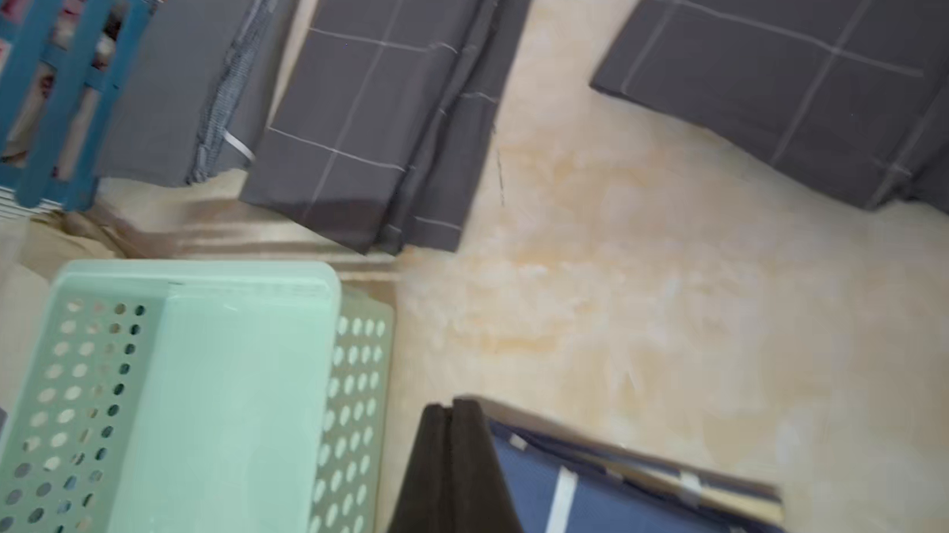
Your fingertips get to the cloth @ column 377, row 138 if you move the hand 5.3 cm left, 0.5 cm up and 22.6 cm forward.
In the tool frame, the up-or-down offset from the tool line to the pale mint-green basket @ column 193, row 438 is 19.2 cm down.
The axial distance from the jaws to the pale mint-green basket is 13.4 cm.
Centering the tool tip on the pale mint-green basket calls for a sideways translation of 19.8 cm left.
